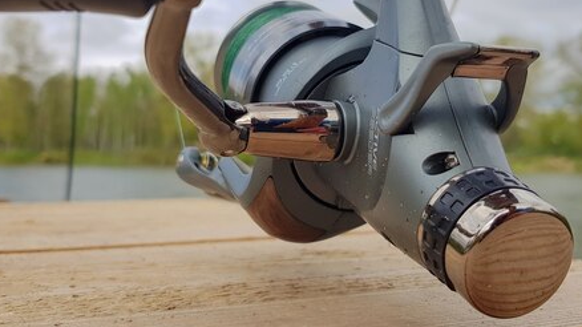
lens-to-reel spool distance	11 inches.
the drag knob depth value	9 inches.
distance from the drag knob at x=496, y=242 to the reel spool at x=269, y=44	3 inches.
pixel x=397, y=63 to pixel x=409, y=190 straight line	1 inch.
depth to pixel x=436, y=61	9 inches.
